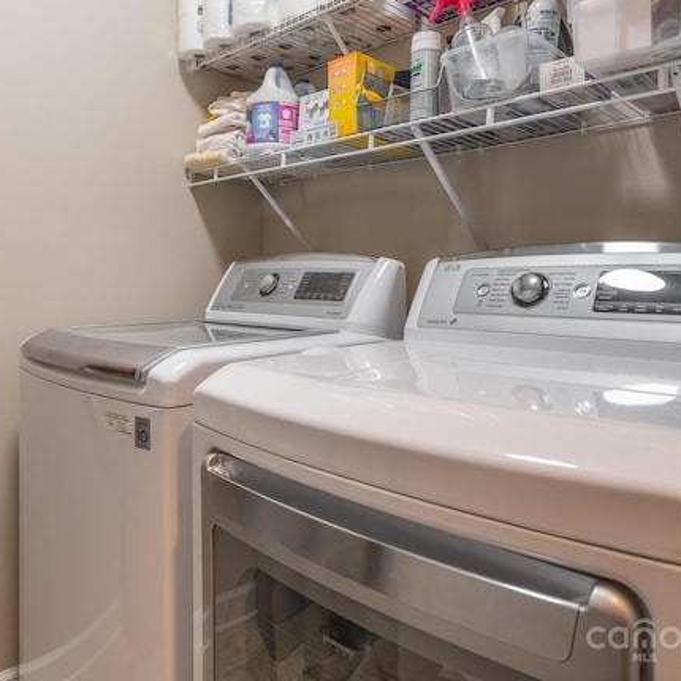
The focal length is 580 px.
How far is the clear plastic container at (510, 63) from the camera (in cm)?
105.6
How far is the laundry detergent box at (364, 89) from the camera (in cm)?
135.8
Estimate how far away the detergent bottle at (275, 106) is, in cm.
152.3
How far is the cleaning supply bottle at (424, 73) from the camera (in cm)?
124.0
